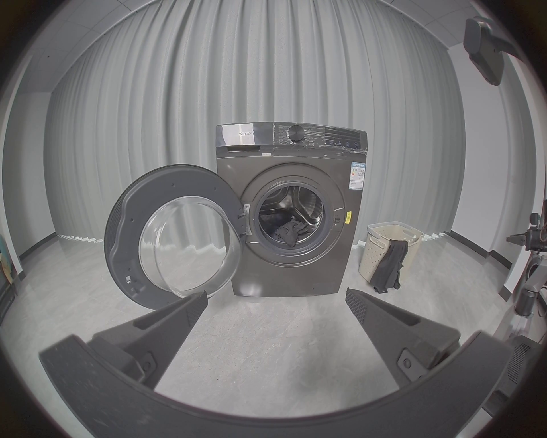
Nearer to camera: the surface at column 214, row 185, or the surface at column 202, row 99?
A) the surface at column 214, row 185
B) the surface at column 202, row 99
A
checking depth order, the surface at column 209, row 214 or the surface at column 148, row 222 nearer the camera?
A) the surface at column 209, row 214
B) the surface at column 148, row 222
B
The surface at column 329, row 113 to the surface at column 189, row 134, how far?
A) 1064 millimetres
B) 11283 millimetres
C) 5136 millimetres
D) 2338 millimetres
A
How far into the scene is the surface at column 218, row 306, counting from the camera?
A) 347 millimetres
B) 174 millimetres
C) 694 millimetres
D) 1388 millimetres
C
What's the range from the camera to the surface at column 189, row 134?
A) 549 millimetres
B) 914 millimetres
B
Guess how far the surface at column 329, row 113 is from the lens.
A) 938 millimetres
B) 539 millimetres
A
